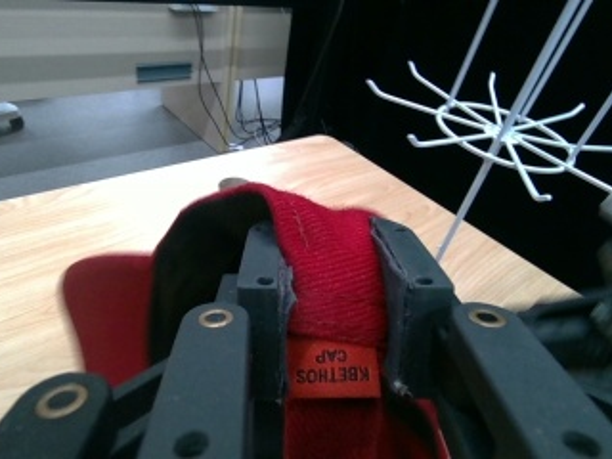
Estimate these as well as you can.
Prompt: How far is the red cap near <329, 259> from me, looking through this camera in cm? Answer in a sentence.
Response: The estimated depth of the red cap near <329, 259> from the camera is 9.3 cm.

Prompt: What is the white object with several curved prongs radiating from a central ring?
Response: It is a white wire rack with hooks.

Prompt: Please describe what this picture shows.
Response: A dark robotic gripper holds a piece of red fabric headwear above a light wooden table, with a white wire rack standing against a black backdrop to the right.

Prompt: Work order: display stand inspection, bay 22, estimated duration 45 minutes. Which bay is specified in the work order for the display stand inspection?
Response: Bay 22.

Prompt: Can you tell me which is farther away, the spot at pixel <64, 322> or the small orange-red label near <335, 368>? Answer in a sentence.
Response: From the camera's viewpoint, the farther of the spot at pixel <64, 322> and the small orange-red label near <335, 368> is the spot at pixel <64, 322>.

